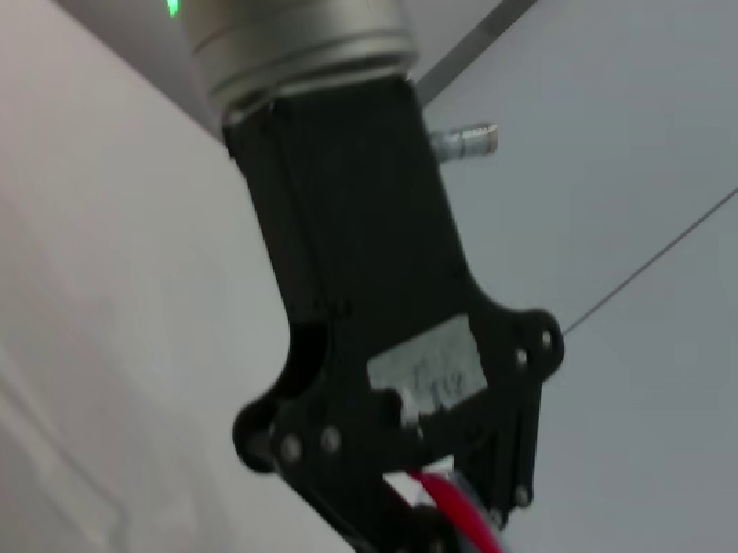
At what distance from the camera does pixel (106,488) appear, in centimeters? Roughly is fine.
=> 27
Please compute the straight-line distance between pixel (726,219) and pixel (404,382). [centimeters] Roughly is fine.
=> 42
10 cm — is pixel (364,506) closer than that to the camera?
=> No.
